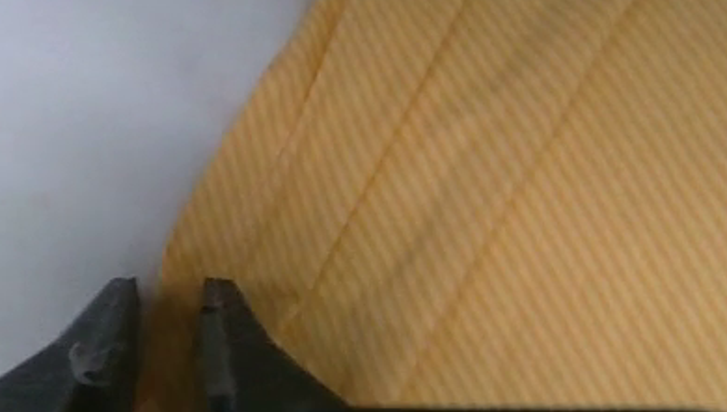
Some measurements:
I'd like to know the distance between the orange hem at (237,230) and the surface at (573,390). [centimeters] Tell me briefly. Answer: Just about 6.1 cm.
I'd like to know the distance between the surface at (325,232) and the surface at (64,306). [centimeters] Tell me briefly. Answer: Just about 5.2 cm.
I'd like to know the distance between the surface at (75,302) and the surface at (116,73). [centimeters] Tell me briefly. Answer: Just about 4.5 cm.
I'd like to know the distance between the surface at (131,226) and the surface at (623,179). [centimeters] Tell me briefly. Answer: Just about 8.6 cm.
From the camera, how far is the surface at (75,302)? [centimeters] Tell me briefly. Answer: Roughly 14.7 cm.
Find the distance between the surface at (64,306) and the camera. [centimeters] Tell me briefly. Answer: Depth: 14.7 cm.
